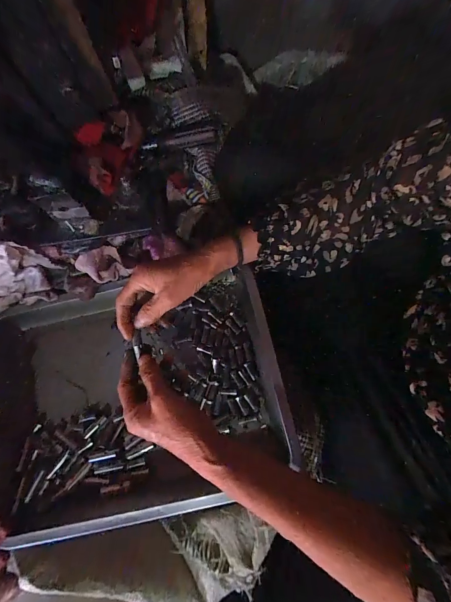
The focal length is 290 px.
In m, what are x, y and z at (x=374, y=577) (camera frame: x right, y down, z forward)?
(0.114, 0.212, 0.248)

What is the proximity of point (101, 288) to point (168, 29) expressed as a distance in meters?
0.39

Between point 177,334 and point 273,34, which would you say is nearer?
point 177,334

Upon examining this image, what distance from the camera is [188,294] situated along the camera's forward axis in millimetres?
305

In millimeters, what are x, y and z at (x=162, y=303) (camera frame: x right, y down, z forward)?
(-67, 1, 301)

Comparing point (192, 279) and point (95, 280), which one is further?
point (95, 280)

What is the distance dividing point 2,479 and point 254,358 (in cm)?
34.9

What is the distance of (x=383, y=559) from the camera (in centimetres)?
25.0

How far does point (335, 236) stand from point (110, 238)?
0.28 m

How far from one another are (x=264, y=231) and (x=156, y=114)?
0.24 m

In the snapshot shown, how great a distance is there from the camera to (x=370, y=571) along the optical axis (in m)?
0.25

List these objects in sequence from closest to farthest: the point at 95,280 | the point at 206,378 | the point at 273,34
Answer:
the point at 95,280 → the point at 206,378 → the point at 273,34

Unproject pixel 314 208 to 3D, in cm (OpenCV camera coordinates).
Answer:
(10.1, -10.8, 32.9)

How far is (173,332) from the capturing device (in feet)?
1.35

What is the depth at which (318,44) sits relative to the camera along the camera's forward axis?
2.140 ft

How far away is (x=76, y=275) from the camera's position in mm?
373

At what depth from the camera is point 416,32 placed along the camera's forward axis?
2.331 feet

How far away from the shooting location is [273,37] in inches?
24.14

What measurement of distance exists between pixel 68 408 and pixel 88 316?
12.9 centimetres

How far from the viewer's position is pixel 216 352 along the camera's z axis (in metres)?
0.40

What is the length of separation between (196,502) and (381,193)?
402 millimetres

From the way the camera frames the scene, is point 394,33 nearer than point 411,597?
No

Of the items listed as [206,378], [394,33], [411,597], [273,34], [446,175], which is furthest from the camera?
[394,33]
